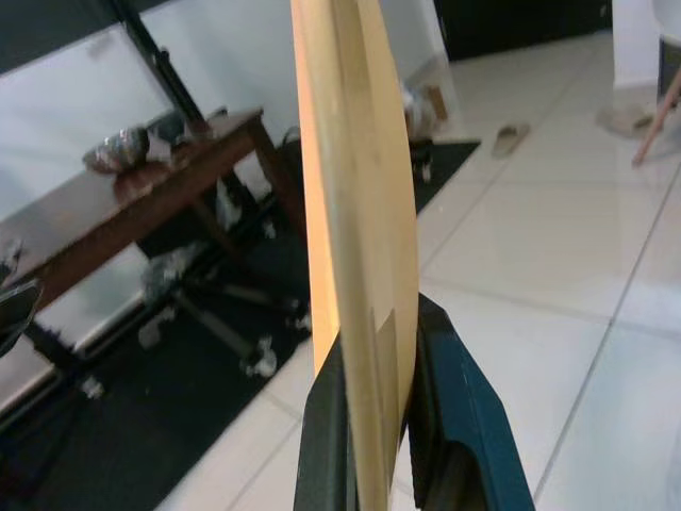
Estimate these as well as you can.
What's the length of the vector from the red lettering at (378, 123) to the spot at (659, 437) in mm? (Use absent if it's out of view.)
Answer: absent
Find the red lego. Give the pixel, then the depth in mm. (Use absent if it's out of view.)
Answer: absent
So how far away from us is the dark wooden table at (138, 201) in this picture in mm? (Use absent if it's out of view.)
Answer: Roughly 784 millimeters.
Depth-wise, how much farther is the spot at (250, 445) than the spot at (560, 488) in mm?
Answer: Roughly 302 millimeters.
